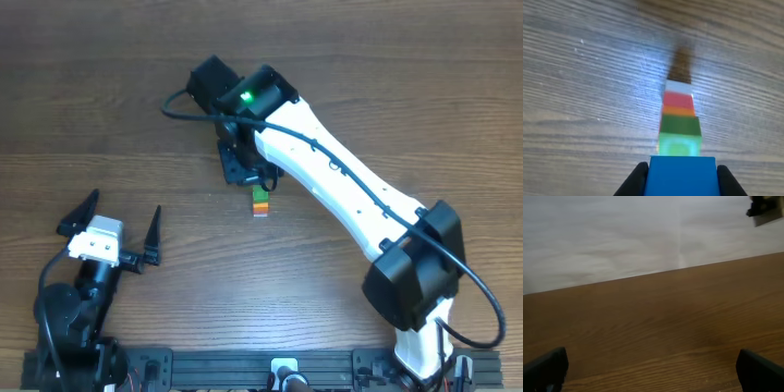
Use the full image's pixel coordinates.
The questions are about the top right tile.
**Question:** Depth difference? the green cube at pixel (680, 137) vs. the blue cube at pixel (682, 192). [centimetres]
**Answer:** 6.9 centimetres

**Question:** The point at (586, 23) — depth? [centimetres]
**Answer:** 21.8 centimetres

**Question:** For this image, determine the depth of the point at (720, 55). [centimetres]
**Answer:** 21.7 centimetres

